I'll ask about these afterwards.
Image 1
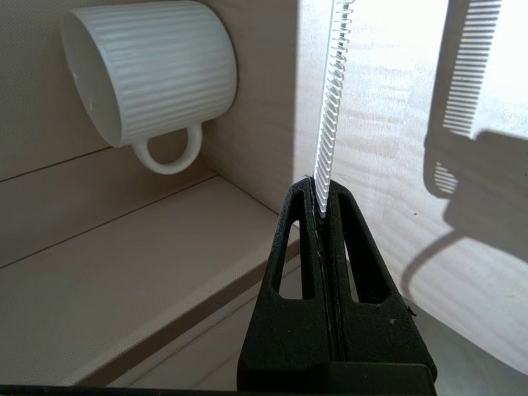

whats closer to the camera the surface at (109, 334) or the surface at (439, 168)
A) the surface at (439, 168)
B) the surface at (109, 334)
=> A
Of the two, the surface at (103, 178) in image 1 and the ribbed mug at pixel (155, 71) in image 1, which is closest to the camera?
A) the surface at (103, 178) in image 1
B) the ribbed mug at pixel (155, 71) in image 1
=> B
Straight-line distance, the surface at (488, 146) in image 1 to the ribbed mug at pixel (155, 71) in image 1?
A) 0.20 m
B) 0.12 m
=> A
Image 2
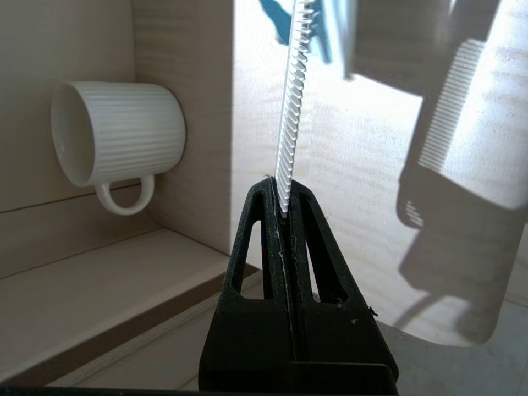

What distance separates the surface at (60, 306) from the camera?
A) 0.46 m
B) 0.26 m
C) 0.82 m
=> B
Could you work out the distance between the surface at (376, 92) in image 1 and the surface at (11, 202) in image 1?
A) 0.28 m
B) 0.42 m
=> A
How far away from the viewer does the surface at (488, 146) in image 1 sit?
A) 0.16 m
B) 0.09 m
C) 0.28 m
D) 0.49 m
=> A
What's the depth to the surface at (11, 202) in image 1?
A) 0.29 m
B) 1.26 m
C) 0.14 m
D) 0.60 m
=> A
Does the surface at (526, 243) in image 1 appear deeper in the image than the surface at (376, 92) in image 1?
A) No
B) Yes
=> A
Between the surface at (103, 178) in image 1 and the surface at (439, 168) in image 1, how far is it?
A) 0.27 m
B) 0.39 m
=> A
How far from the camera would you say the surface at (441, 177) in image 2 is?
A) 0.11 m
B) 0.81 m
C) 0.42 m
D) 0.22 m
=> D
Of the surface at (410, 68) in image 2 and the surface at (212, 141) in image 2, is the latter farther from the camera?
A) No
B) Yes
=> B
